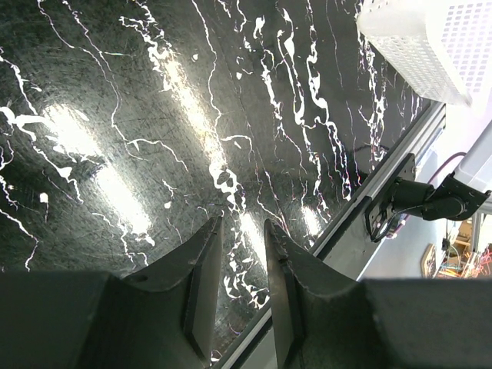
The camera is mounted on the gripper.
How long is a straight line from the fingertips to the basket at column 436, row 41? Answer in millimetres. 323 mm
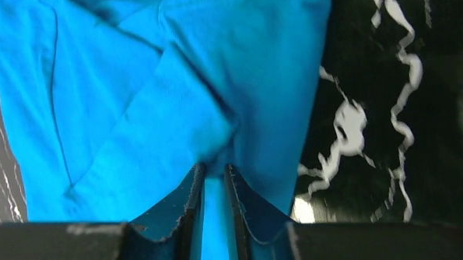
How long is a straight line from the fingertips to the blue cloth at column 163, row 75? Answer in millimetres. 52 mm
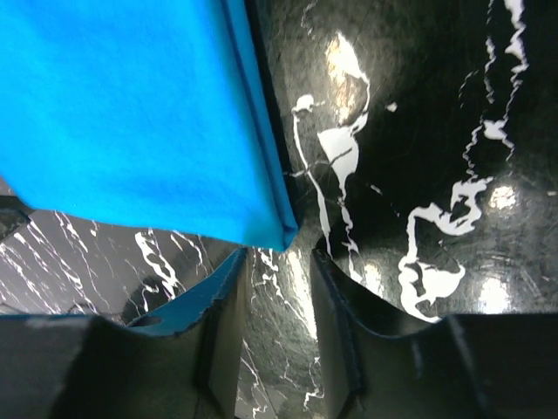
How long is a straight line from the fingertips to the turquoise cloth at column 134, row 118? Answer in millimetres. 82 mm
